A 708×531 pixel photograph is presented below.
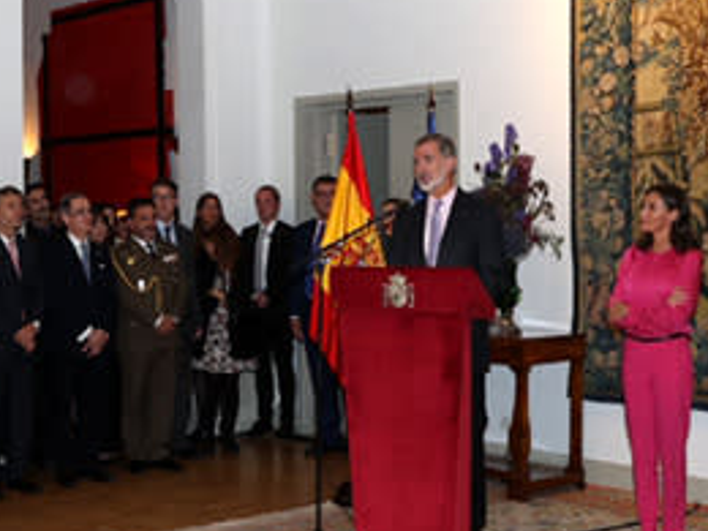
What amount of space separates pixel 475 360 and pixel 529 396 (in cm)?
190

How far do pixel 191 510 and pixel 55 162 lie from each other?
21.7 feet

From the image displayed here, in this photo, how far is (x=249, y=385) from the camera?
9.13 meters

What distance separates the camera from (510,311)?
7.23 m

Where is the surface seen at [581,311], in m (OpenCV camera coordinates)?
(1.24, 0.26, 7.31)

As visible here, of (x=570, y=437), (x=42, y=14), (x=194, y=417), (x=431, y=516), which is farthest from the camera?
(x=42, y=14)

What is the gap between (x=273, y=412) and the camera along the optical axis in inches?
359

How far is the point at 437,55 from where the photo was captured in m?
8.13

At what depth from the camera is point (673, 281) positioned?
5.43m

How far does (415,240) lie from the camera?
5616 millimetres

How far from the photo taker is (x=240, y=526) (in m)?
6.32

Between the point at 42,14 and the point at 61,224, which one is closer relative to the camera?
the point at 61,224

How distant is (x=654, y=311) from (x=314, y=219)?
149 inches

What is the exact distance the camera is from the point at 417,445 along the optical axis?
5143mm

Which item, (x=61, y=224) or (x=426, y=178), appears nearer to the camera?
(x=426, y=178)

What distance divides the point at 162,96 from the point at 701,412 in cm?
551

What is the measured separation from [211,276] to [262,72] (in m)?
1.82

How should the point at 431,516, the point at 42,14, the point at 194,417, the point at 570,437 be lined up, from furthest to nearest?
the point at 42,14 > the point at 194,417 > the point at 570,437 > the point at 431,516

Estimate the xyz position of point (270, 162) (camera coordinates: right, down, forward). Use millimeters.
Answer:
(-591, -730, 9440)

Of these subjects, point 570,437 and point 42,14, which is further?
point 42,14

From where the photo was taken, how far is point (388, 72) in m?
8.48

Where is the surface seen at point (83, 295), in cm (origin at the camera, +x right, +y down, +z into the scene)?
(-155, 17, 759)

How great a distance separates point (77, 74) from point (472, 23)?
5.32 m
